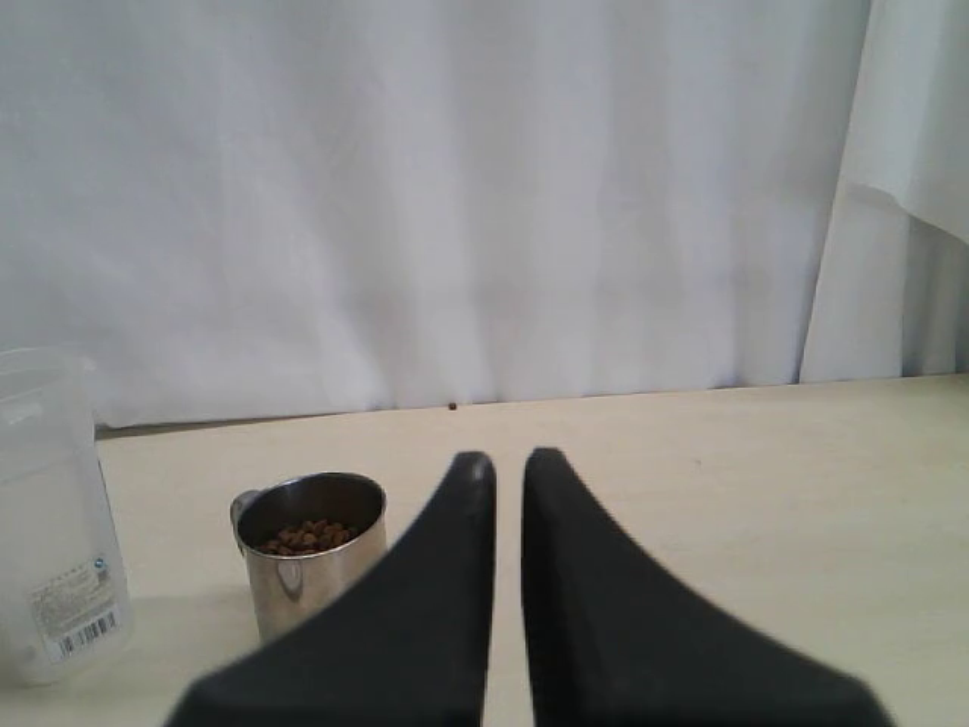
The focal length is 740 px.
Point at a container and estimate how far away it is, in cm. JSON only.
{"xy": [65, 606], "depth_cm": 40.4}
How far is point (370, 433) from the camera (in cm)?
67.9
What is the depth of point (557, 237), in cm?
68.3
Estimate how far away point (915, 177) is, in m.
0.68
